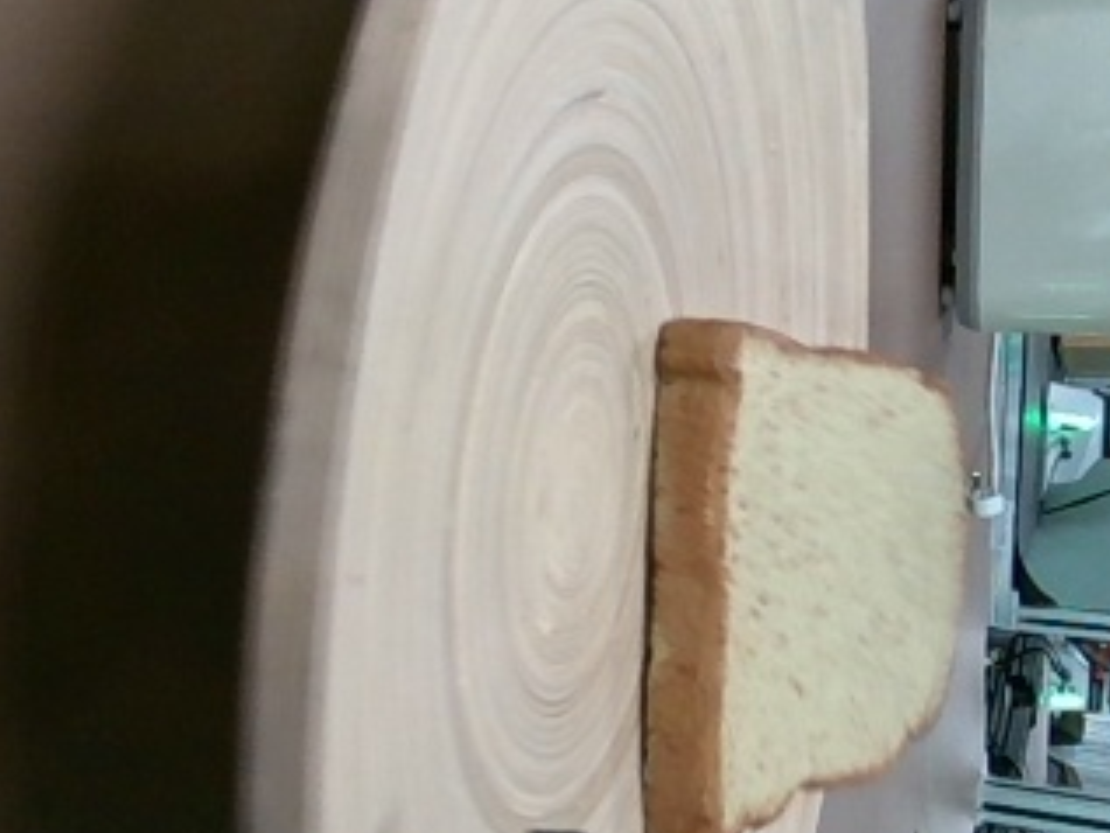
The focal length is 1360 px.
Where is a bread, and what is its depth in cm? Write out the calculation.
Position in the image: (807, 589)
Opposite edges: (798, 793), (815, 352)
Size in the image = √((815 - 798)² + (793 - 352)²) = 441 px
Physical size ≈ 10.3 cm
Distance = focal length × physical size / size in the image = 1360 × 10.3 / 441 = 31.8 cm
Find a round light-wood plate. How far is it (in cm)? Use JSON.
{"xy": [597, 138], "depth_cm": 24.0}
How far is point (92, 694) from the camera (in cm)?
15.4
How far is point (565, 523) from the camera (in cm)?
25.0
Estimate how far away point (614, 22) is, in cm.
23.3
